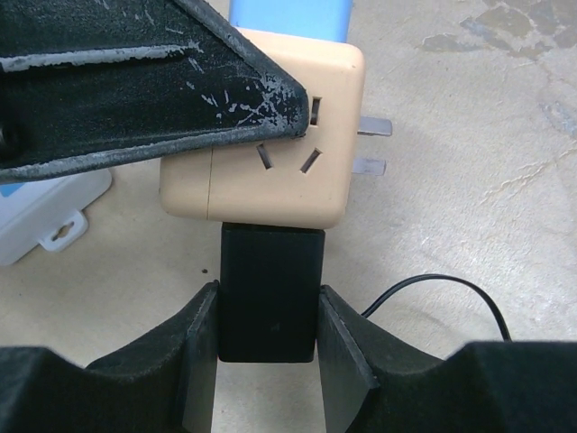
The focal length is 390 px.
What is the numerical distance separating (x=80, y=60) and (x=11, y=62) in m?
0.014

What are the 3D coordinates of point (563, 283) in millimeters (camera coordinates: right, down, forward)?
(128, 31, 185)

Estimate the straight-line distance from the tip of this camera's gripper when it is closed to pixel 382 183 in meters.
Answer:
0.096

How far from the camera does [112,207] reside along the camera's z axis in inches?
8.59

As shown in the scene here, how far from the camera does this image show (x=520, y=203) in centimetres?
20.0

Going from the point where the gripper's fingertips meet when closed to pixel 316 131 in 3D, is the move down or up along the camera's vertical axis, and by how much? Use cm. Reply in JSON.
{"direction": "up", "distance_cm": 5.2}

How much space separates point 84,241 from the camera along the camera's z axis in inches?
8.38

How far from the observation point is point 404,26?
243 mm

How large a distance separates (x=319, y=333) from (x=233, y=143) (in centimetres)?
6.5

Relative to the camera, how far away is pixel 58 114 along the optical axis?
8.9cm

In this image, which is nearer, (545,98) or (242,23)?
(242,23)

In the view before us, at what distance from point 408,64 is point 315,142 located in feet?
0.507

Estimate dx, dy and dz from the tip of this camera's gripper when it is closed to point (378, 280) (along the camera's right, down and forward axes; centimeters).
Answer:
(5.1, 0.3, 4.5)

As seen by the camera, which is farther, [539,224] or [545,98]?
[545,98]

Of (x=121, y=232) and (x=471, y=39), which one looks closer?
(x=121, y=232)

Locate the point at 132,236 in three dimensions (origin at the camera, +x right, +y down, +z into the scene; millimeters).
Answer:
(-86, 11, 211)

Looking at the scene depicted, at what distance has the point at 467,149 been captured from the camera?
0.212m

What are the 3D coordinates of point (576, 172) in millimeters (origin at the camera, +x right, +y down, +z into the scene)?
(146, -22, 203)

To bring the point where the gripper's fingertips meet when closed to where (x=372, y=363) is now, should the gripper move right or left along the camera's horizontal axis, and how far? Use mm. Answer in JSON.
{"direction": "right", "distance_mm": 23}

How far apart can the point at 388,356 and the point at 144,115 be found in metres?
0.078

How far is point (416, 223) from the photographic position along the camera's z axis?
0.659 ft

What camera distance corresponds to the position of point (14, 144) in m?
0.086

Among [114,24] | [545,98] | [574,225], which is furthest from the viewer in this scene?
[545,98]

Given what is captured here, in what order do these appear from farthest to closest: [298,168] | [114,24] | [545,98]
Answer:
[545,98]
[298,168]
[114,24]

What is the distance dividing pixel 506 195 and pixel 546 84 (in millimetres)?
73

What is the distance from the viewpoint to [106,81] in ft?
0.295

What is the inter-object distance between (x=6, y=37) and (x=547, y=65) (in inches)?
10.06
